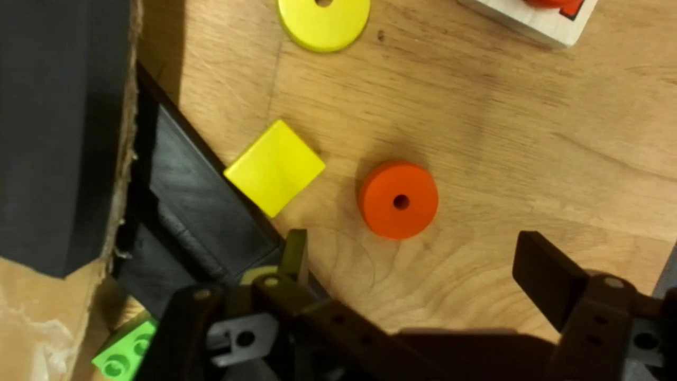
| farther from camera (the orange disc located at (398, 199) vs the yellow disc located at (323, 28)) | orange disc |
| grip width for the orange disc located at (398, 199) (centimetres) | 3.6 |
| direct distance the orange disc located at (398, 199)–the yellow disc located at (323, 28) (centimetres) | 8.1 |
